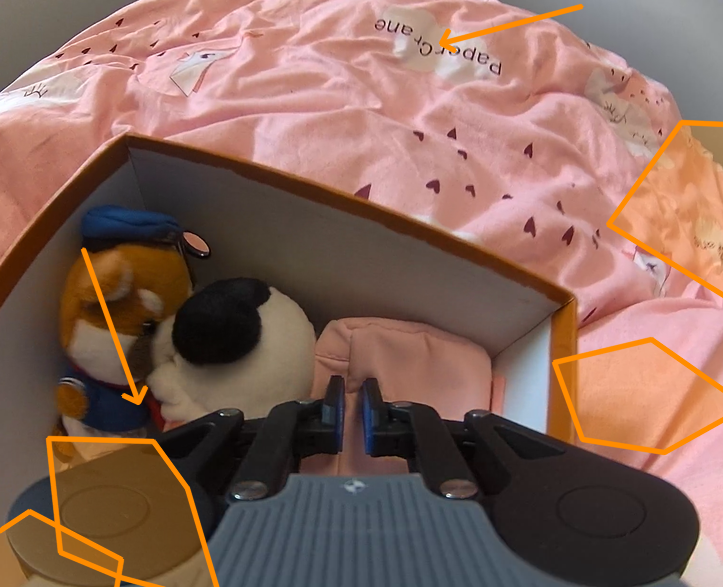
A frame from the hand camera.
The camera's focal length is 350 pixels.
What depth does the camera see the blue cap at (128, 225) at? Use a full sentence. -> The distance between the camera and the blue cap at (128, 225) comes out to 11.8 centimetres.
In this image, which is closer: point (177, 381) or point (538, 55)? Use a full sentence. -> The nearer to the camera, of point (177, 381) and point (538, 55), is point (177, 381).
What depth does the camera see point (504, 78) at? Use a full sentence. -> Along the camera's viewing axis, point (504, 78) is 35.0 centimetres out.
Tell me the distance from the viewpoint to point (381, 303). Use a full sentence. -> Point (381, 303) sits 15.3 centimetres from the camera.
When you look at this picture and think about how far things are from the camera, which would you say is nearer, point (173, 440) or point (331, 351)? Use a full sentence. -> Looking at point (173, 440) and point (331, 351), the camera sits closer to point (173, 440).
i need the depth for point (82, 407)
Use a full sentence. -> Along the camera's viewing axis, point (82, 407) is 11.1 centimetres out.
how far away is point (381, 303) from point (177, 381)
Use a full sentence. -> Measured in 3D, the distance from point (177, 381) to point (381, 303) is 9.3 centimetres.
